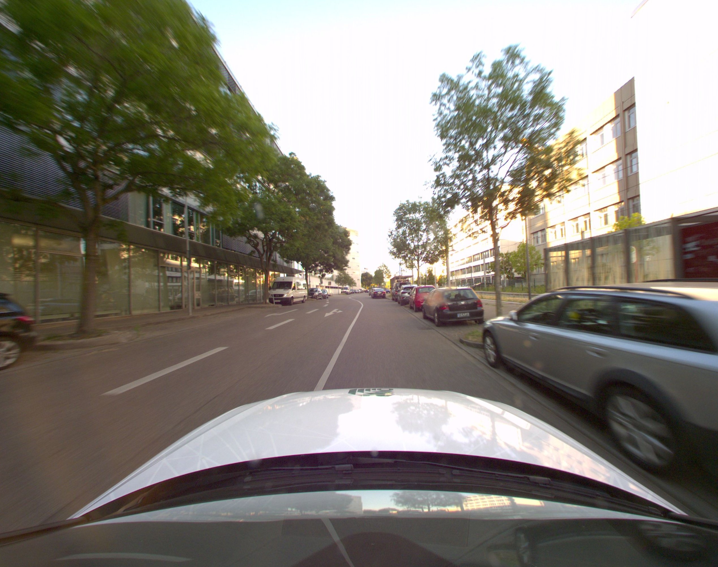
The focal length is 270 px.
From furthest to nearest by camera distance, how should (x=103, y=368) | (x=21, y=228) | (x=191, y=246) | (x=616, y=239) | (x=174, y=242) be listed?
(x=191, y=246), (x=174, y=242), (x=21, y=228), (x=616, y=239), (x=103, y=368)

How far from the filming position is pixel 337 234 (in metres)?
32.6

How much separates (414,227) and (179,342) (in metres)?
15.4

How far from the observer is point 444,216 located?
8.59 m

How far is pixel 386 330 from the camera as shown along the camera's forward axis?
371 inches

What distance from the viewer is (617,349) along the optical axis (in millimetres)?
2368

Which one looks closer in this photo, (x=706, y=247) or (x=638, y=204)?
(x=706, y=247)

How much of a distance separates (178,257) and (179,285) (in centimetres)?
214

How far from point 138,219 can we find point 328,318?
37.6 ft

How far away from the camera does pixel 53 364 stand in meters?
5.87

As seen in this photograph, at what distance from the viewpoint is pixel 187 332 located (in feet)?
32.1

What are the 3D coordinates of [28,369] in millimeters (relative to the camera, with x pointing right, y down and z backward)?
(-6394, 1639, -5531)

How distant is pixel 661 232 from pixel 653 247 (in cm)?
38

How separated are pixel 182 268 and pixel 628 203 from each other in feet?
135

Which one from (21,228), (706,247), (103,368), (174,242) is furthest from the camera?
(174,242)

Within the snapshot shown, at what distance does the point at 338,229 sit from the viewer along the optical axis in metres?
34.0

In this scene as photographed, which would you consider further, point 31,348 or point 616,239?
point 616,239

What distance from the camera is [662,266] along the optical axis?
21.7 ft

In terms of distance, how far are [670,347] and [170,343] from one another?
960cm

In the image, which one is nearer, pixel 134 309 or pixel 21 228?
pixel 21 228

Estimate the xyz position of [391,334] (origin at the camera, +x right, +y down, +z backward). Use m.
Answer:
(1.08, 1.60, -8.82)

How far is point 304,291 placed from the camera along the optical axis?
91.8 ft

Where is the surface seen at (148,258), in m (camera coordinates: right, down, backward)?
(-11.50, -1.34, -15.41)
